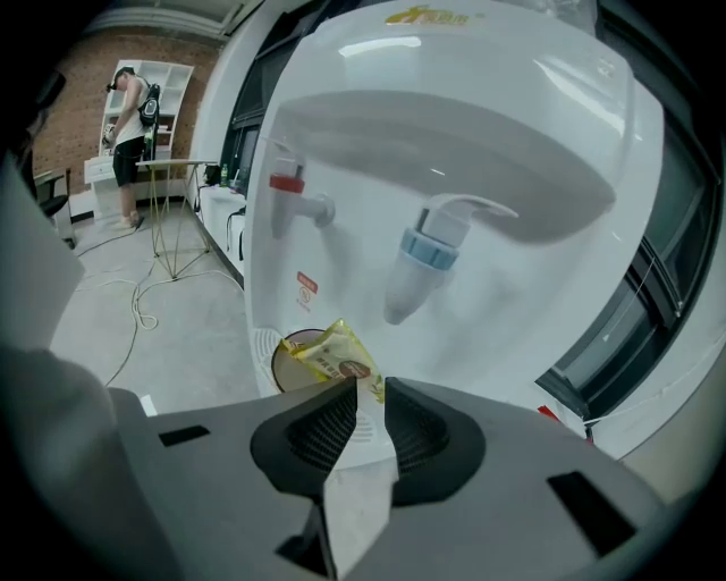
How much more depth does the red tap near column 293, row 187 have than the blue tap near column 425, row 244? A rough figure will do.

My estimate is 42 mm.

Camera-wise, the spot at column 356, row 262 or the spot at column 241, row 329, which is closer?

Looks like the spot at column 356, row 262.

Looking at this photo, what's the depth of the spot at column 326, row 165? A rough figure will do.

That's 131 mm.

Which is farther from the spot the photo was taken from, the spot at column 311, row 207 or the spot at column 336, row 245?

The more distant is the spot at column 336, row 245.

Camera distance of the spot at column 220, row 337? A rough figure will do.

I'd say 689 mm.

